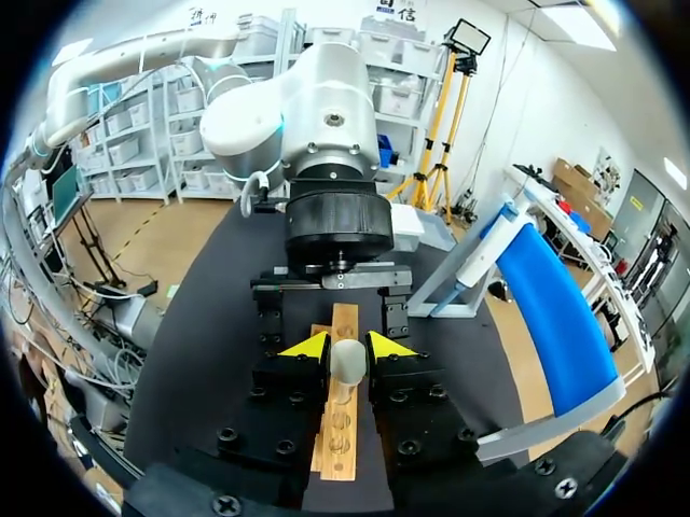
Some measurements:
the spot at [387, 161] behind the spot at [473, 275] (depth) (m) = 1.4
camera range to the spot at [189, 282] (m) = 0.4
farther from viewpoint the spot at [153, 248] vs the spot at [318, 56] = spot at [153, 248]
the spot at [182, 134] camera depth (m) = 1.4
